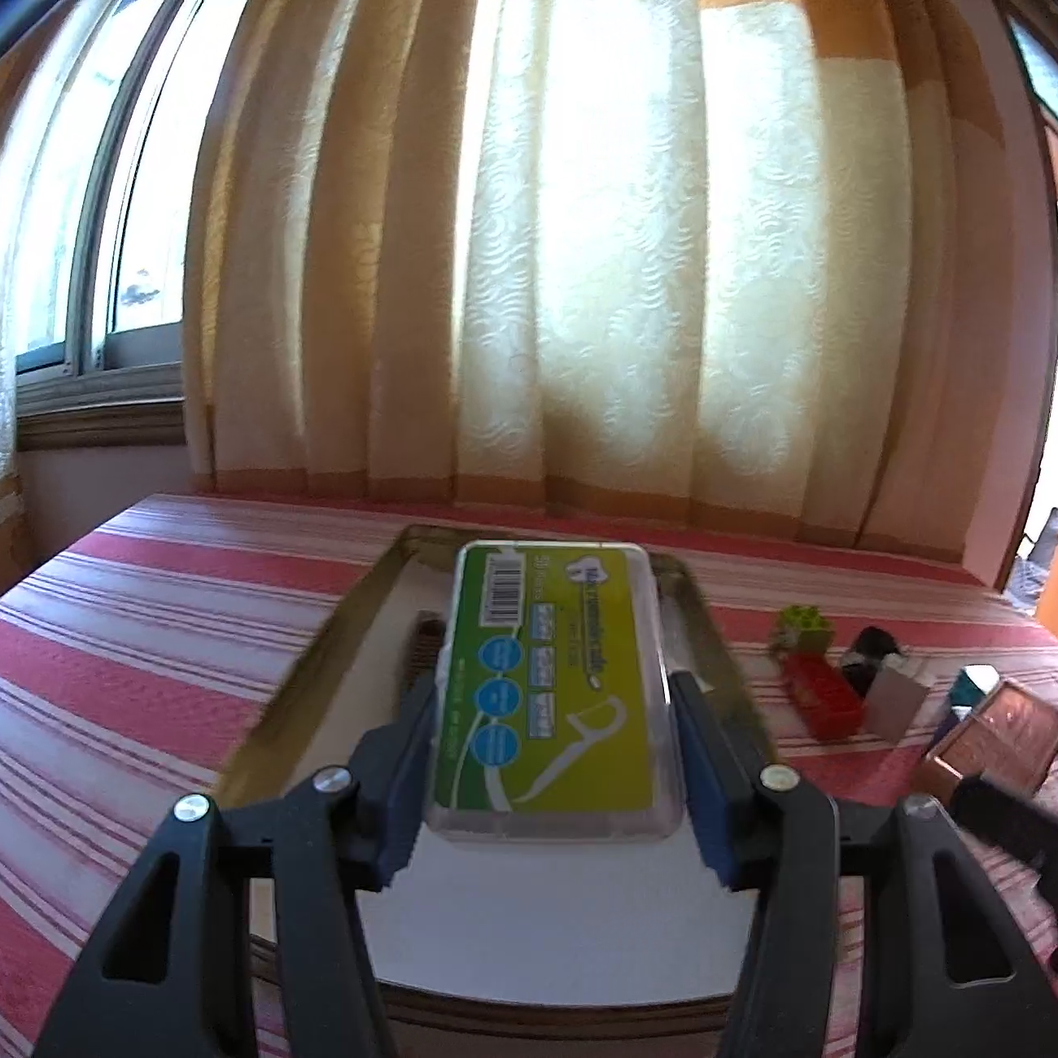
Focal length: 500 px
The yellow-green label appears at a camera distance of 3.9 inches.
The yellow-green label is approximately 1.6 inches in width.
